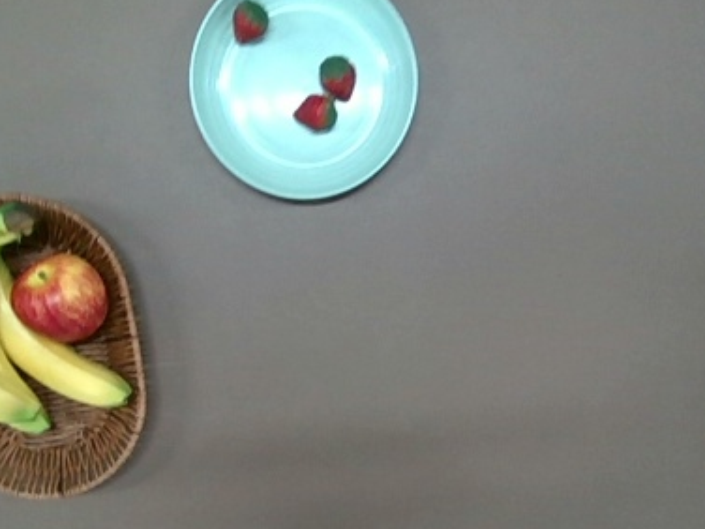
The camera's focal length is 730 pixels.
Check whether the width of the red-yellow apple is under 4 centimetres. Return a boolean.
false
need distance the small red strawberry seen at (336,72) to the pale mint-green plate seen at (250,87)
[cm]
8.1 centimetres
